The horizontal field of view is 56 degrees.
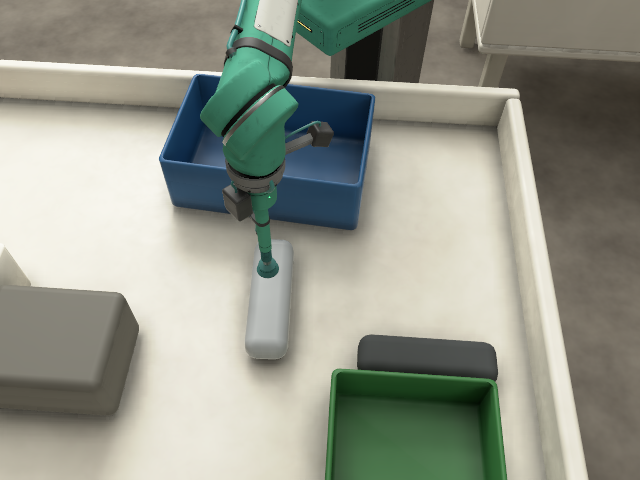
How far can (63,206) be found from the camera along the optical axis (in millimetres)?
1162

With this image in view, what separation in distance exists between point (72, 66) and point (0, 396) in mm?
702

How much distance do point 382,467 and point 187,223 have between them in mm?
561

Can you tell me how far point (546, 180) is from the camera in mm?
2250

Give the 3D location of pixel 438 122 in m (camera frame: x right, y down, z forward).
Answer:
(0.254, -0.252, 1.300)

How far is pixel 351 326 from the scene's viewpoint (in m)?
1.024

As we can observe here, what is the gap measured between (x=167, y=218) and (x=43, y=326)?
0.334 meters

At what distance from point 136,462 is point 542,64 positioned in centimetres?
239.7

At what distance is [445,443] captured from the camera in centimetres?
90.5

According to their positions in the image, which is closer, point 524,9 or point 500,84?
point 524,9

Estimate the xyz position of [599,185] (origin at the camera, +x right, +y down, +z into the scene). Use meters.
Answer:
(1.032, -0.201, 2.239)

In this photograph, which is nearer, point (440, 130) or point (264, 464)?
point (264, 464)

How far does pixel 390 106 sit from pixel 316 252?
37.6 centimetres

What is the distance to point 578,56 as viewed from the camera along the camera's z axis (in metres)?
1.997

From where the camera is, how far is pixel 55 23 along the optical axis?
2749mm

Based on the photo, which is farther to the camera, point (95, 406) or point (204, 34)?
point (204, 34)

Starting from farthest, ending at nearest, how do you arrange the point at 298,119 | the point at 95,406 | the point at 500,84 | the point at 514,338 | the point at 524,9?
the point at 500,84
the point at 524,9
the point at 298,119
the point at 514,338
the point at 95,406

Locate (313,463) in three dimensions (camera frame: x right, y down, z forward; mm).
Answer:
(-10, 329, 894)

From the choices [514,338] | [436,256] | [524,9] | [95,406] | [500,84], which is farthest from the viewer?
[500,84]

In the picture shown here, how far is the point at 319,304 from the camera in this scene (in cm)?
104.7

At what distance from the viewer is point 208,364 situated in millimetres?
981

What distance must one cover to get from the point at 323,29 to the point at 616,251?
139.7 centimetres

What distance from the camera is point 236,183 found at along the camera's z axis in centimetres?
70.7
